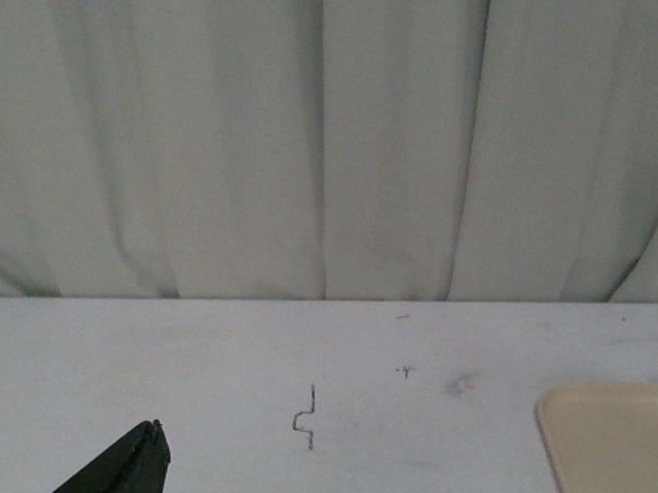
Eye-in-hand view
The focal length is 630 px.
Query: What is the distance between the camera and the spot at pixel (35, 125)?
Result: 51.9cm.
Query: In three-dimensional space, how far apart are the spot at pixel (24, 393) and the spot at pixel (619, 428)?
Result: 46.8cm.
Query: What depth would a depth sensor at the camera report for the spot at pixel (24, 393)?
Result: 50.4cm.
Query: Less than 20cm between the lens and the spot at pixel (121, 24)?
Result: No.
Query: How far apart are the spot at pixel (121, 24) and the spot at pixel (39, 16) in real space, point to point?
Result: 5.6cm.
Query: What's the depth to the spot at pixel (367, 50)?
Result: 47.8cm.
Query: Need depth of the spot at pixel (39, 16) from the camera.
Result: 47.2cm.
Query: how about the spot at pixel (489, 21), is it farther than 91cm from the camera
Result: No.
